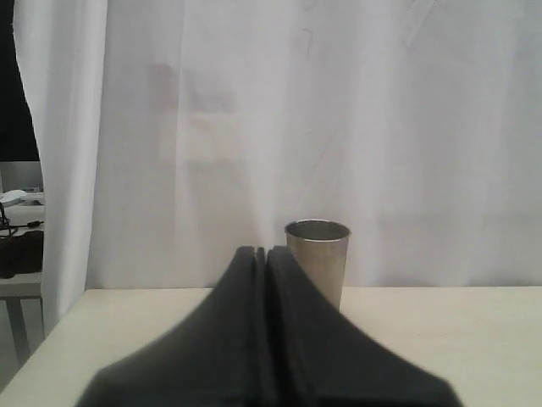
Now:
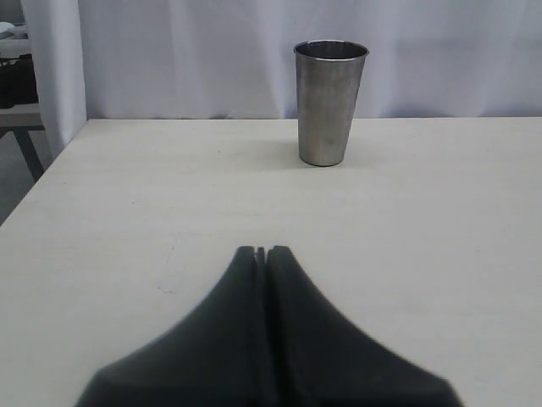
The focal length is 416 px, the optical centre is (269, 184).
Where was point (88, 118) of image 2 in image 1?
[86, 288]
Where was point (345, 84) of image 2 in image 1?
[332, 261]
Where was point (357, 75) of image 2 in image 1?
[343, 253]
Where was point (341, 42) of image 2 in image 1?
[326, 222]
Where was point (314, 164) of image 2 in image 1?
hidden
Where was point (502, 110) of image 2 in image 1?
[485, 280]
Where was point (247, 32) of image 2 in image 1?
[243, 210]
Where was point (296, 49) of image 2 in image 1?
[287, 229]
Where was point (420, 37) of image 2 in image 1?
[398, 214]
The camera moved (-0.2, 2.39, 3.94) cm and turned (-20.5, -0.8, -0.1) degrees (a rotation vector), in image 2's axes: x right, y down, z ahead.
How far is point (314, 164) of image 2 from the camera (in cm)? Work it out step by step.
Same point in image 1: hidden, so can't triangulate
Depth ≈ 55.3 cm
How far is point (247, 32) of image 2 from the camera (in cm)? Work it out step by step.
Same point in image 1: (243, 210)
Lens distortion: small
With the camera's turn undone = (243, 210) rotated by (20.5, 0.8, 0.1) degrees = (248, 57)
Parallax in y = 57 − 32 = 25 px
Pixels from centre = 57 − 184 = -127 px
Depth = (focal length × move down − pixels from centre × move ahead) ÷ parallax = (416 × 2.39 − (-127) × 3.94) ÷ 25 = (994.24 − (-500.38)) ÷ 25 = 1494.62 ÷ 25 = 59.8 cm
